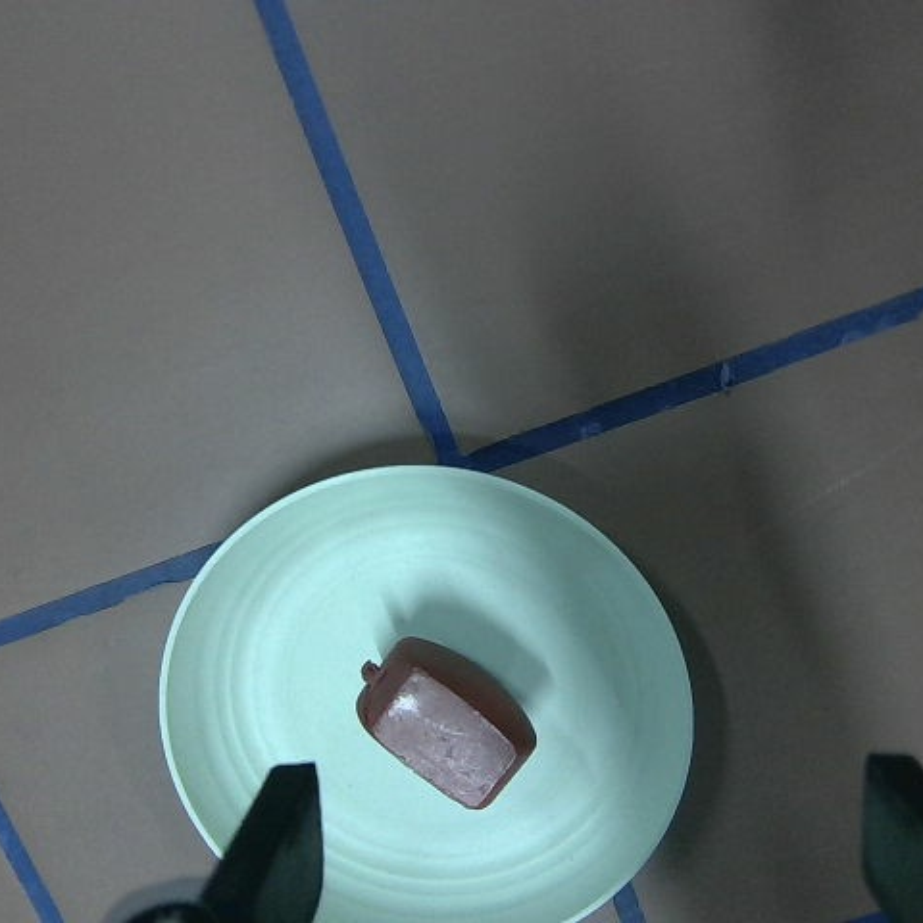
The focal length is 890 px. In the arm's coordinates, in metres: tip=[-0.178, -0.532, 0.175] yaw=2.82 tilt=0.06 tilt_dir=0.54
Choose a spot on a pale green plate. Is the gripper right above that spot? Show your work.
Pale green plate: pixel (458, 558)
Going straight down, the gripper lands at: (572, 551)
Gap right in the image ≈ -0.043 m
Gap up in the image ≈ -0.006 m
Image right, in the arm's axes = (cos(yaw), sin(yaw)) = (cos(2.82), sin(2.82)) = (-0.949, 0.316)
Image up, in the arm's axes = (-sin(yaw), cos(yaw)) = (-0.316, -0.949)
Move = gap right · image right + gap up · image up = -0.043 · (-0.949, 0.316) + (-0.006) · (-0.316, -0.949) = (0.043, -0.008) m
New position = tip + move = (-0.178, -0.532) + (0.043, -0.008) = (-0.135, -0.540) m
Length of the move = √(0.043² + (-0.008)²) = 0.044 m
Lined up (within 0.02 m)? 0.044 ≥ 0.02, so no
